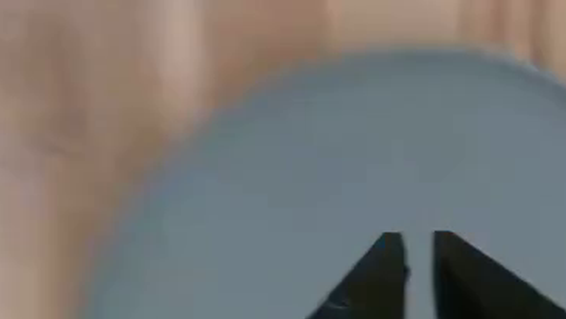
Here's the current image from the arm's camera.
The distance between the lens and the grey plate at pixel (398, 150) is 20 cm.
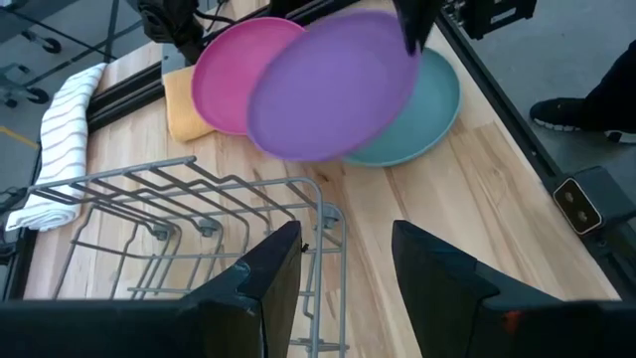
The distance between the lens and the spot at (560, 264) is 28 cm.
